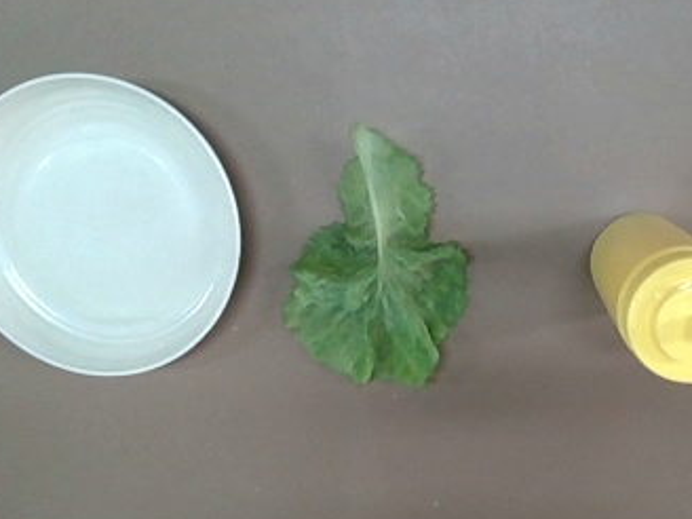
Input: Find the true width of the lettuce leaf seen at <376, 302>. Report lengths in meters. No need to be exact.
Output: 0.11 m
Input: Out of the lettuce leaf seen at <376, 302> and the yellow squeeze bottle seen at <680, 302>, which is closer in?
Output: the yellow squeeze bottle
